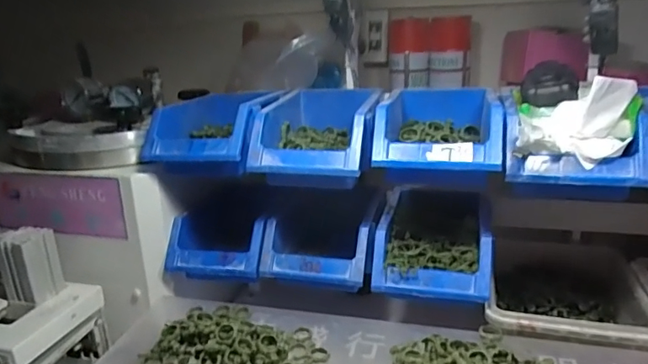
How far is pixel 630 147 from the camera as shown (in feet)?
1.44

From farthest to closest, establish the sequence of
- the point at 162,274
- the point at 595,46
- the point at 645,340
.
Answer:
the point at 162,274
the point at 595,46
the point at 645,340

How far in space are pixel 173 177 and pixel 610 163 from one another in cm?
48.2

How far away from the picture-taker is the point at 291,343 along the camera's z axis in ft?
1.56

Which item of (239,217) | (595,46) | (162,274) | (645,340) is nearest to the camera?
(645,340)

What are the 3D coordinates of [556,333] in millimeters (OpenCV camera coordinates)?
(221, 144, 467)

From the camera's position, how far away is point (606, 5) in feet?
1.64

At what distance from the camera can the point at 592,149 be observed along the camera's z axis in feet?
1.43

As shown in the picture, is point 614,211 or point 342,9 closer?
point 342,9

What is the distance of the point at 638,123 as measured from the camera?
1.443 ft

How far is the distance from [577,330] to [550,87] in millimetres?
233

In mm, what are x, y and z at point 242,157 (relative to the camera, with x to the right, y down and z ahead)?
(-87, -26, 525)

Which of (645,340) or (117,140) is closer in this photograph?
(645,340)

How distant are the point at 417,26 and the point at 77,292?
1.990ft

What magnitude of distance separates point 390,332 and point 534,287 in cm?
18.6

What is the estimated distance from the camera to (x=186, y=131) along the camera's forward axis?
0.61 m

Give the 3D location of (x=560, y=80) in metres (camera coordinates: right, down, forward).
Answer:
(0.232, -0.100, 0.483)

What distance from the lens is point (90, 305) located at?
573 mm

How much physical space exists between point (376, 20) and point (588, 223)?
45.3cm

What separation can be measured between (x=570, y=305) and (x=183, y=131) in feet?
1.67

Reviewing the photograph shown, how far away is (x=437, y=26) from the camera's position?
76.6 cm

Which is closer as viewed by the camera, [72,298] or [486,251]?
[486,251]

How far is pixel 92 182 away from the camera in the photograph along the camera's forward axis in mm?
590
